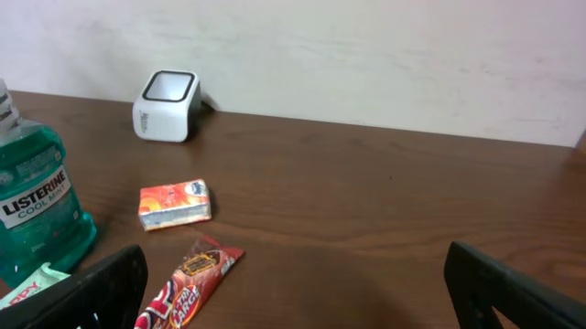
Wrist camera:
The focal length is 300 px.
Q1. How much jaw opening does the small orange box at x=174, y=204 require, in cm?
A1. 4.9cm

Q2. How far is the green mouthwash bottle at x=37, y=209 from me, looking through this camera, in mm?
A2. 230mm

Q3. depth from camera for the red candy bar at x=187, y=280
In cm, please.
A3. 24.5cm

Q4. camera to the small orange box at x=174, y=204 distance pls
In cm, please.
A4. 32.0cm

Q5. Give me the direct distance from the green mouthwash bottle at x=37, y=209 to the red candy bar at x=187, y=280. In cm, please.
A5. 12.8cm

